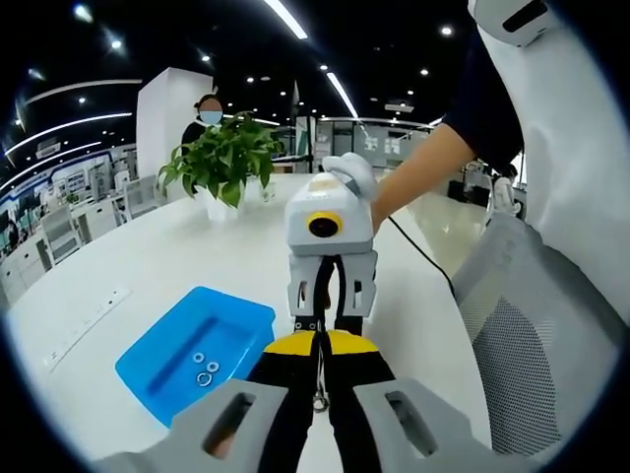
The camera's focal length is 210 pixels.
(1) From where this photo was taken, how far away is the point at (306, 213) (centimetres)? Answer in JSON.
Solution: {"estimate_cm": 15.5}
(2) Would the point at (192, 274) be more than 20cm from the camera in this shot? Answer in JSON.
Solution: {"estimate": true}
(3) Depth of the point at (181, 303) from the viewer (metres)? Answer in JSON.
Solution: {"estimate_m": 0.204}
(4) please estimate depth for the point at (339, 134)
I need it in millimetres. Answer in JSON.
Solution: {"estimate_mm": 5194}
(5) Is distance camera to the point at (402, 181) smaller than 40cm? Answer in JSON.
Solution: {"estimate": true}
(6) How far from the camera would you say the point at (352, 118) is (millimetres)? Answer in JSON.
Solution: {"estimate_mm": 5058}
